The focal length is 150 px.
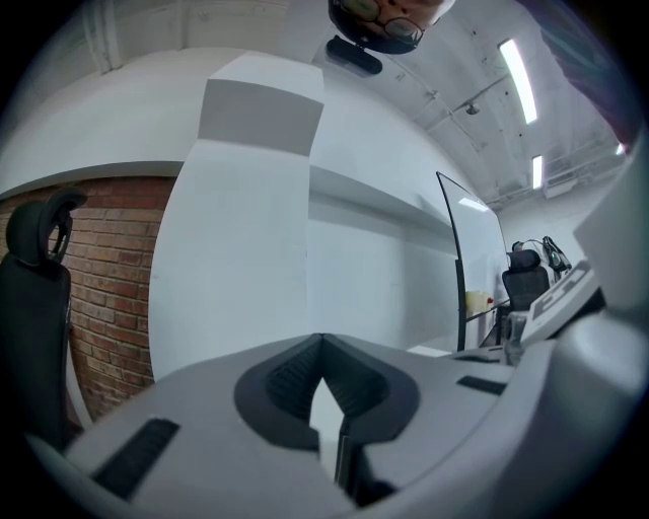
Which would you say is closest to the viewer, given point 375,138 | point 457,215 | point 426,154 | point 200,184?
point 200,184

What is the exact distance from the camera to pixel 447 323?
1.014 metres

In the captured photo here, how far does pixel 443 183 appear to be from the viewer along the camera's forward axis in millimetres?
744

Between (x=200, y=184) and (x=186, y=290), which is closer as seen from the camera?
(x=186, y=290)

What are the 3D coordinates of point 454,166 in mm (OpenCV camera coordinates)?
(2075, -1472, 1777)

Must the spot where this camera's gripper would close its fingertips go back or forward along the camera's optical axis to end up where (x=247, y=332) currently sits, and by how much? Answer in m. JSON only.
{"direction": "forward", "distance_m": 0.209}

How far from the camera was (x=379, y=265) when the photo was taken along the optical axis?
77.5cm

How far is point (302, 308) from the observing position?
1.255 ft

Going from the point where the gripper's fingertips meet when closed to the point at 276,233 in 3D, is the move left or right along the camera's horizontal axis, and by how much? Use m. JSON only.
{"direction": "left", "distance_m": 0.137}

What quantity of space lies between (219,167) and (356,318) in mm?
767

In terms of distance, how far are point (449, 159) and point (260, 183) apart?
2.832m

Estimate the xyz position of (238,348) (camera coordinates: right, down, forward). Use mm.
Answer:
(-202, 211, 302)

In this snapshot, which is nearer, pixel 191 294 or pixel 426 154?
pixel 191 294

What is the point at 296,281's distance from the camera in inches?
15.44

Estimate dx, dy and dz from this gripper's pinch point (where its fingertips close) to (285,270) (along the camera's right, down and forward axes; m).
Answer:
(-0.109, -0.024, 0.277)

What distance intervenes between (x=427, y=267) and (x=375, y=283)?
1.775 feet

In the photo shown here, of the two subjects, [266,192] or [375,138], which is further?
[375,138]

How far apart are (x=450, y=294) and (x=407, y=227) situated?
30.19 inches

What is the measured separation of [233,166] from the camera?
378mm

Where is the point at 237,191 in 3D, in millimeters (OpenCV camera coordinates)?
(-241, -189, 372)

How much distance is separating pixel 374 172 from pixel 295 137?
17.02 inches

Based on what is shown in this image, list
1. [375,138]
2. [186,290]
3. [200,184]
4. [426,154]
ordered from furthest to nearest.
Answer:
[426,154], [375,138], [200,184], [186,290]

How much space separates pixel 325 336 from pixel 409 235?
1.035 metres

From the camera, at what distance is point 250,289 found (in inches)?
13.50

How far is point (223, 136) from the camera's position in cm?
36.6

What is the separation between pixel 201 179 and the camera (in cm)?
33.3

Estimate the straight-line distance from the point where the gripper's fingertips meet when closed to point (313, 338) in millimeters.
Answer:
18
